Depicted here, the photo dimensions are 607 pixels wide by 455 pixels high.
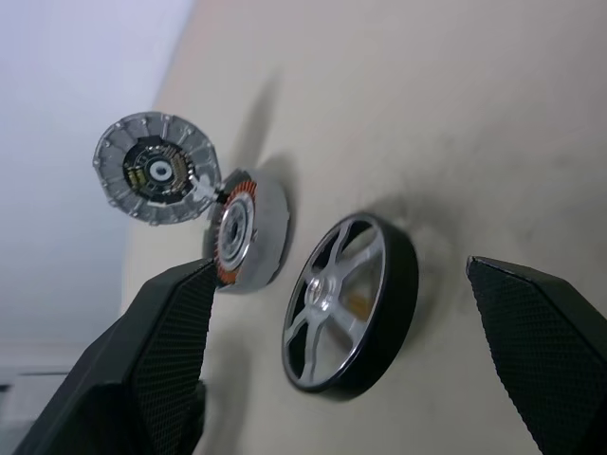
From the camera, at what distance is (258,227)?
0.25m

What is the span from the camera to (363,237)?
15.5cm

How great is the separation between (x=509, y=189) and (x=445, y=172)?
0.03m

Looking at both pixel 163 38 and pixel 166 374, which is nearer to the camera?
pixel 166 374

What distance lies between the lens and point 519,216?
0.13 m

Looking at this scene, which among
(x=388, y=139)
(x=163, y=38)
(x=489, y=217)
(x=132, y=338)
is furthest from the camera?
(x=163, y=38)

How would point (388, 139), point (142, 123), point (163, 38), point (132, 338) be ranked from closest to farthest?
point (132, 338) → point (388, 139) → point (142, 123) → point (163, 38)

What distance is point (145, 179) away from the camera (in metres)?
0.29

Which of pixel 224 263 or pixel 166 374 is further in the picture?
pixel 224 263

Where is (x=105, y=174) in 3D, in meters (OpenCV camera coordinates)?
(-0.144, -0.040, 0.276)

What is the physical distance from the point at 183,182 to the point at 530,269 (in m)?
0.26

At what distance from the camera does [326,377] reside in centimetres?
13.2

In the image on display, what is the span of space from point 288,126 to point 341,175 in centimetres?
9.3

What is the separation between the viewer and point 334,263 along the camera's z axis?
0.16m

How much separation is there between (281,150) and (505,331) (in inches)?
9.37

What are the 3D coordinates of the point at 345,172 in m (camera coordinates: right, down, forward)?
(0.027, -0.033, 0.222)

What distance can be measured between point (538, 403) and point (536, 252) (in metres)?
0.07

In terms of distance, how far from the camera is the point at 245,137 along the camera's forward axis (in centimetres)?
35.8

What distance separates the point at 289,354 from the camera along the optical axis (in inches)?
6.38

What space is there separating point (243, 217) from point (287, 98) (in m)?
0.11

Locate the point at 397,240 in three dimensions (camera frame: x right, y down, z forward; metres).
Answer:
(0.034, 0.004, 0.131)

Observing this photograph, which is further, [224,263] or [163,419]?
[224,263]

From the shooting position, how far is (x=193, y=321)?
3.23 inches
